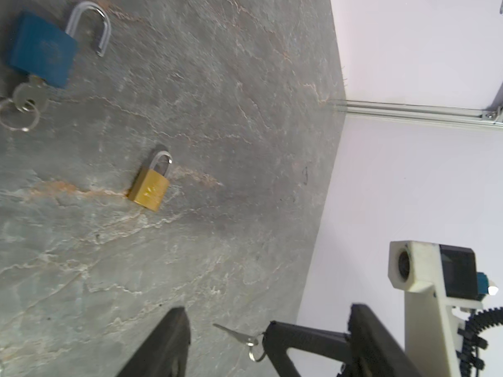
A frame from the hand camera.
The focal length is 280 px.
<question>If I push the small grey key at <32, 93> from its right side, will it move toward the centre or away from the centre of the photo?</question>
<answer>Away from the centre.</answer>
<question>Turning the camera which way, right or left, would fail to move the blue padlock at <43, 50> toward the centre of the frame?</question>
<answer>Right.</answer>
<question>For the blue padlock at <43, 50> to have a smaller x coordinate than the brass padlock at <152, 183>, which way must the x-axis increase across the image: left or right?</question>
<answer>Right.</answer>
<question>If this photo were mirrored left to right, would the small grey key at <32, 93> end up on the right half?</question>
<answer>Yes.</answer>
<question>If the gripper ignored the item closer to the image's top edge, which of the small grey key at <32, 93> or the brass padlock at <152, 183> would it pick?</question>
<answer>The brass padlock.</answer>
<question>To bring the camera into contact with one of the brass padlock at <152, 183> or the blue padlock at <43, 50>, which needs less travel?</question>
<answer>The blue padlock.</answer>
